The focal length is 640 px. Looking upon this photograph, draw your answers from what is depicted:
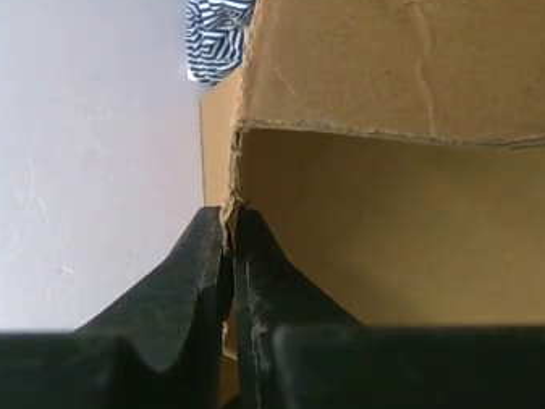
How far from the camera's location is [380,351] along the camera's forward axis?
0.115ft

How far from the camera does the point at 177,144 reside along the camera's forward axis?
88.4 cm

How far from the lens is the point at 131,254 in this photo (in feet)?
2.850

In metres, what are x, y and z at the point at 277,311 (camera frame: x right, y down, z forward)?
(0.001, 0.014, 0.087)

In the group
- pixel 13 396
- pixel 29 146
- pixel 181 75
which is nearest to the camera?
pixel 13 396

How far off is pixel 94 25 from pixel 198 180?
25.9 cm

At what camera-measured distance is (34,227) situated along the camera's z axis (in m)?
0.830

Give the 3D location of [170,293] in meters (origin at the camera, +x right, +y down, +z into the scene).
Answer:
(-0.015, 0.013, 0.094)

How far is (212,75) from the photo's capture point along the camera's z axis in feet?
2.709

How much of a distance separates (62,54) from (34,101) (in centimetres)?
7.4

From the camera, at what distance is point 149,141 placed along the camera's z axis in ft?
2.861

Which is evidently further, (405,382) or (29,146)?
(29,146)

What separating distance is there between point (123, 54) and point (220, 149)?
22.4 cm

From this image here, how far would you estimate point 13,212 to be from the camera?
822mm

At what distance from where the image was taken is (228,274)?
0.108 meters

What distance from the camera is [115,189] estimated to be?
0.860 metres

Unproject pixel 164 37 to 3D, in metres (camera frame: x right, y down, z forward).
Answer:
(-0.153, -0.235, 0.874)

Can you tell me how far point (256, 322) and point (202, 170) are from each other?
820mm

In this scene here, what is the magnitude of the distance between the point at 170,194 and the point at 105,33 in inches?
9.52

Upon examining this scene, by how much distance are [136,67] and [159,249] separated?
25.5 cm

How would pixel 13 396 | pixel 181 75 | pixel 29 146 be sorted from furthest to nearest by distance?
pixel 181 75 → pixel 29 146 → pixel 13 396

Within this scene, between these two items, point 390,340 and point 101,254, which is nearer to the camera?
point 390,340
